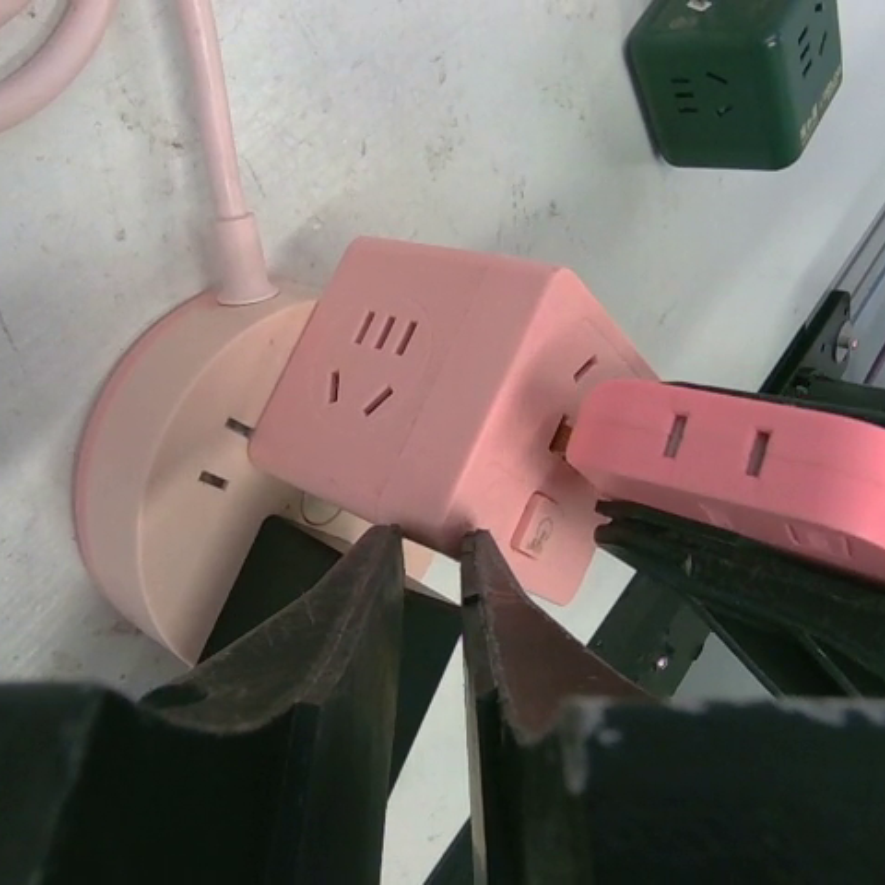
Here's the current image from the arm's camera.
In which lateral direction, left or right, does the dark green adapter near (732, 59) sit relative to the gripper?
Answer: right
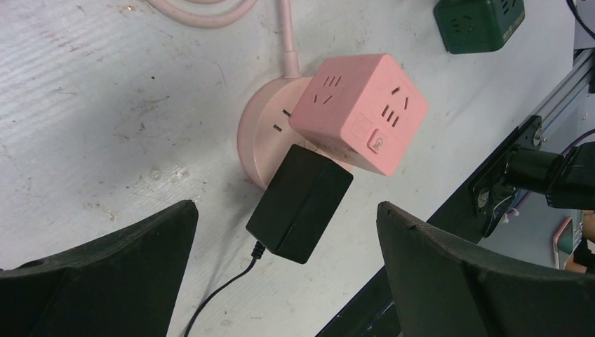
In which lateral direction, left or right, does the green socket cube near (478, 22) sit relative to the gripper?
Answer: right
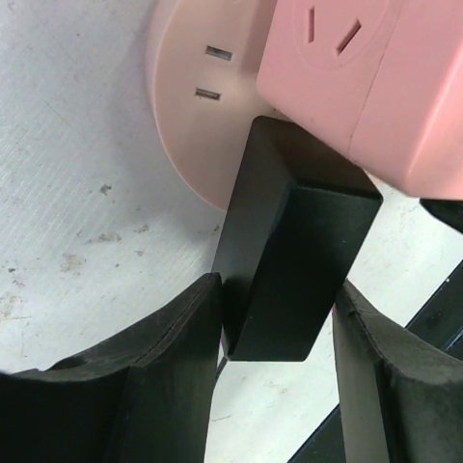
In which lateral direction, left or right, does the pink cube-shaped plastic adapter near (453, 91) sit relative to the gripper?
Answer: right
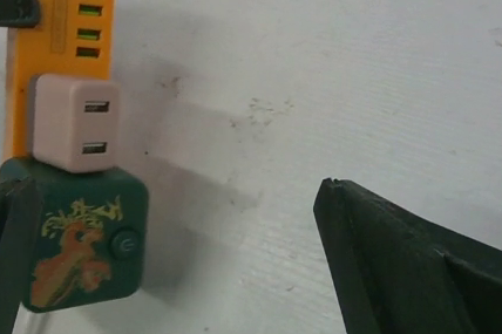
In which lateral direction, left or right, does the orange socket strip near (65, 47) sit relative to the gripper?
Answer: left
